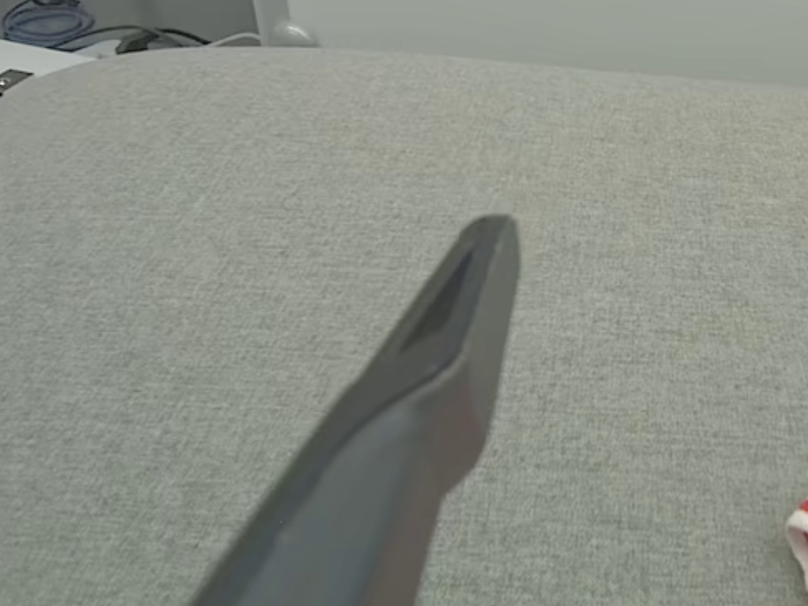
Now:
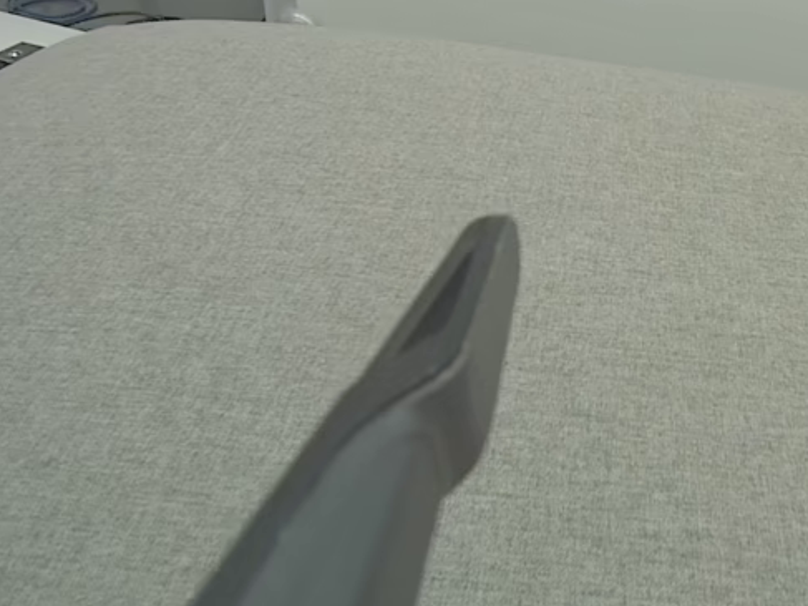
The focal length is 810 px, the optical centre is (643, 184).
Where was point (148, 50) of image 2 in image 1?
[121, 89]
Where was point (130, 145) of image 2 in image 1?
[97, 206]
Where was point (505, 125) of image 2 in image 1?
[510, 158]
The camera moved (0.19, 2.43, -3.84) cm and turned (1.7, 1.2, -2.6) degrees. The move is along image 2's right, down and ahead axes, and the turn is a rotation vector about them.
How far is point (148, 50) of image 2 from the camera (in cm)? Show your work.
Match in image 1: (121, 89)
Lens distortion: small
Without the rotation = (121, 89) rotated by (-1.7, -1.2, 2.6) degrees = (103, 88)
Parallax in x = 103 - 148 = -45 px
Pixels from centre = 103 - 643 = -540 px
Depth = (focal length * move right - pixels from centre * move ahead) / parallax = (810 * 0.19 - (-540) * (-3.84)) / (-45) = (153.9 - 2073.6) / (-45) = -1919.7 / (-45) = 42.7 cm
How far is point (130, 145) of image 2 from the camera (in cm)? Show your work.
Match in image 1: (97, 206)
Lens distortion: small
Without the rotation = (97, 206) rotated by (-1.7, -1.2, 2.6) degrees = (71, 205)
Parallax in y = 205 - 145 = 60 px
Pixels from centre = 205 - 184 = 21 px
Depth = (focal length * move down - pixels from centre * move ahead) / parallax = (810 * 2.43 - 21 * (-3.84)) / 60 = (1968.3 - (-80.64)) / 60 = 2048.94 / 60 = 34.1 cm
